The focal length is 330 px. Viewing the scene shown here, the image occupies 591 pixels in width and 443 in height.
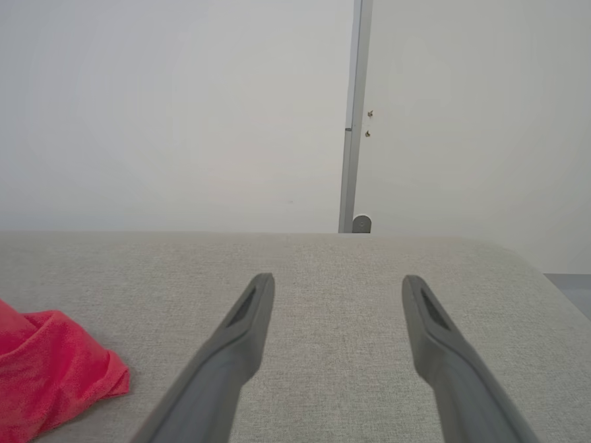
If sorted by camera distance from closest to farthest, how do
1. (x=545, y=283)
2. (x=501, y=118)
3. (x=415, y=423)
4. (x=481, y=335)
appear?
(x=415, y=423), (x=481, y=335), (x=545, y=283), (x=501, y=118)

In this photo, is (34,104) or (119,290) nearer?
(119,290)

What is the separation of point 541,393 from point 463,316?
0.287 feet

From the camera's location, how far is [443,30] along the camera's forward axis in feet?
1.77

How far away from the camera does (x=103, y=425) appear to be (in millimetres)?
215

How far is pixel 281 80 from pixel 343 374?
45.6 cm

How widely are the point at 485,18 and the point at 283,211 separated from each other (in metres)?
0.50

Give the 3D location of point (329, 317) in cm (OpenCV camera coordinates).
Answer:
(3.1, 8.7, 29.3)

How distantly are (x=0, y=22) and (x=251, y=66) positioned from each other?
1.198ft

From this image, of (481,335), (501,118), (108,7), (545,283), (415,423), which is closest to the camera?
(415,423)

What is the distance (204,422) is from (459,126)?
69.8 cm

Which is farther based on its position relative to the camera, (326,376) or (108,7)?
(108,7)

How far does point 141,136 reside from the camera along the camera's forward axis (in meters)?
0.58

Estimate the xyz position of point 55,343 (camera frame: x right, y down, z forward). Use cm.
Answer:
(-14.1, 7.2, 20.3)

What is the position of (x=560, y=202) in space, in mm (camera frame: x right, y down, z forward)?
(636, -47, 710)

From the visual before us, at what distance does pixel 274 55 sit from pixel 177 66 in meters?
0.15

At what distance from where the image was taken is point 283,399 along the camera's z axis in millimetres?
227

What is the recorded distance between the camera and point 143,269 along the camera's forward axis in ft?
1.18

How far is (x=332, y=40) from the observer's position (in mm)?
502

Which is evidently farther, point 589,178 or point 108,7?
point 589,178

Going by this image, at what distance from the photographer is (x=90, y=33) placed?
50.7 cm

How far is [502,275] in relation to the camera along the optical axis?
36.8 cm

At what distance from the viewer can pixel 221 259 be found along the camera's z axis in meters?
0.38
